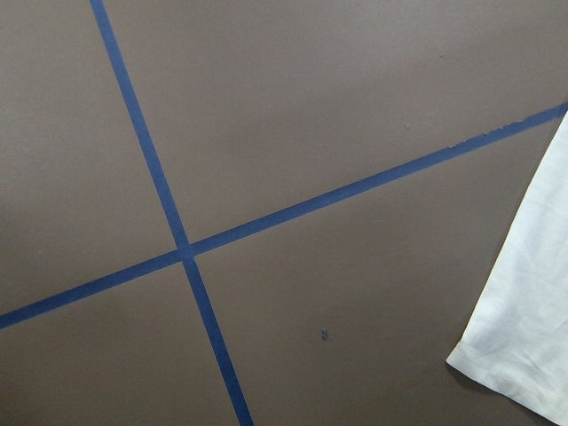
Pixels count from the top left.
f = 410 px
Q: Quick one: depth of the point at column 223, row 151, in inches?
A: about 13.2 in
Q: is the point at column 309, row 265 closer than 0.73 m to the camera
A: yep
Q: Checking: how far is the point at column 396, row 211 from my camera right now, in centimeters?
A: about 33.4 cm
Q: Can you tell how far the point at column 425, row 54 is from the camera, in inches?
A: about 13.7 in
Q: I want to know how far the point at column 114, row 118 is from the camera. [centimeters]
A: about 33.5 cm
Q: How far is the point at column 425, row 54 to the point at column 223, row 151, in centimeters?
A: about 18.9 cm
